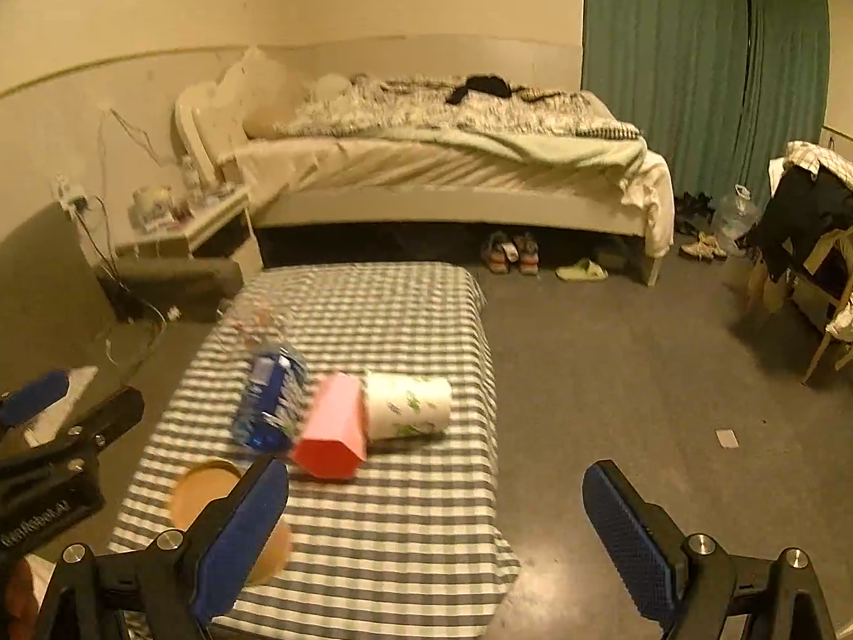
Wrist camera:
- open gripper how much for the pink box in mm? No need to be exact.
- 58 millimetres
- Estimate the distance that separates the blue bottle at column 267, row 422 and the brown paper cup at column 208, row 481. Measure in mm. No need to be exact.
- 89 millimetres
- Which one is closer to the lens, the blue bottle or the brown paper cup, in this image?
- the brown paper cup
